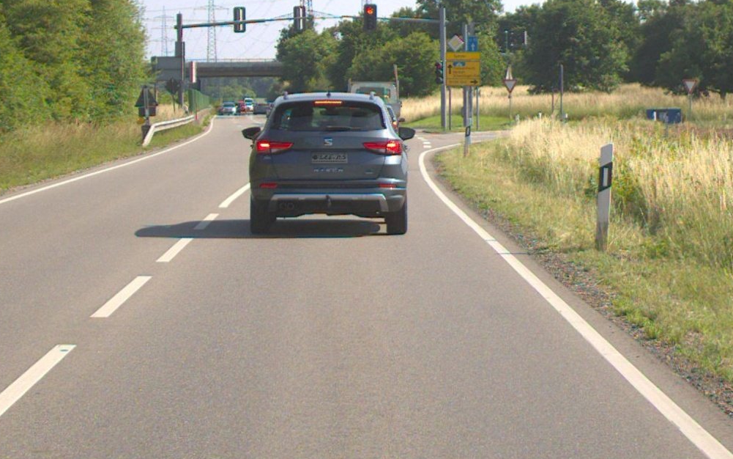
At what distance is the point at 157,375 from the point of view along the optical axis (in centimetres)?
1380

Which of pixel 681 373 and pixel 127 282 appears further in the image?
pixel 127 282

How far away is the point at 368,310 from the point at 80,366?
166 inches

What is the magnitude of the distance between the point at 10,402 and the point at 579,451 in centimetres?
317

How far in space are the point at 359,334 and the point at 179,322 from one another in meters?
1.45

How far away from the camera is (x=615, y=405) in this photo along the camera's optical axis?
1248cm

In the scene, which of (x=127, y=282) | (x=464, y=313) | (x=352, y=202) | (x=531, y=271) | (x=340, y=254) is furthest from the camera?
(x=352, y=202)

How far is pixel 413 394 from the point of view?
13.1 metres

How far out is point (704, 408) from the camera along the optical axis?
1256 centimetres

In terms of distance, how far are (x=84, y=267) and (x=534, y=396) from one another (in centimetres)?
991

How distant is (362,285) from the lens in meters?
20.4

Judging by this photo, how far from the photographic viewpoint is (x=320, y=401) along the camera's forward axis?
498 inches

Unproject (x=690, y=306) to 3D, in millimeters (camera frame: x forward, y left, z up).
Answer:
(18774, -2418, -565)

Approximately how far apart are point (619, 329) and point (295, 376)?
347cm

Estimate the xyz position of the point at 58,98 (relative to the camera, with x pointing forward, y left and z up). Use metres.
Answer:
(66.81, 8.21, 3.45)

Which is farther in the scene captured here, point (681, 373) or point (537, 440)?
point (681, 373)

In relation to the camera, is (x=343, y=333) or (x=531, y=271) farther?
(x=531, y=271)

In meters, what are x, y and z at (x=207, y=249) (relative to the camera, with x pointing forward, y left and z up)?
(24.82, 1.57, -0.20)

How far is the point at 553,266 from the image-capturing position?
75.3 feet

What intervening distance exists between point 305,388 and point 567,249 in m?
12.3

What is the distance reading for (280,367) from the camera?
14.2m

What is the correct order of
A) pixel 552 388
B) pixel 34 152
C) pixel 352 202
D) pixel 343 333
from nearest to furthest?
pixel 552 388
pixel 343 333
pixel 352 202
pixel 34 152

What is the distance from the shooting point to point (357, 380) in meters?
13.6
